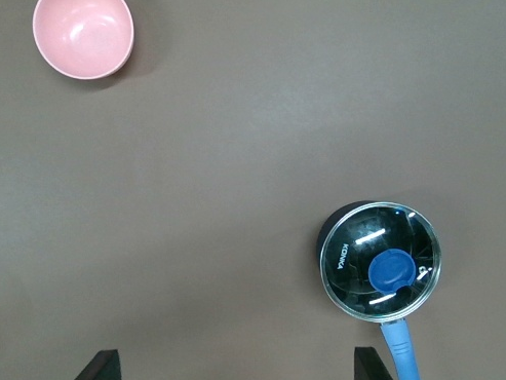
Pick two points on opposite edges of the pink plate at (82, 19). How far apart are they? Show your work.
True span ≈ 13.7 cm
Edges: (33, 28), (132, 28)
Span in the image = 132 - 33 = 99 px
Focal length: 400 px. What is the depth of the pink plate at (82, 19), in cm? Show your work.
Distance = focal length * true span / span in the image = 400 * 13.7 / 99 = 55.4 cm
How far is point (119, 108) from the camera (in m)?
0.609
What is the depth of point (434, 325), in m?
0.663
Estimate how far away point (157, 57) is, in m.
0.600
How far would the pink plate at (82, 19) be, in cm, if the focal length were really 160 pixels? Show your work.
Distance = focal length * true span / span in the image = 160 * 13.7 / 99 = 22.1 cm
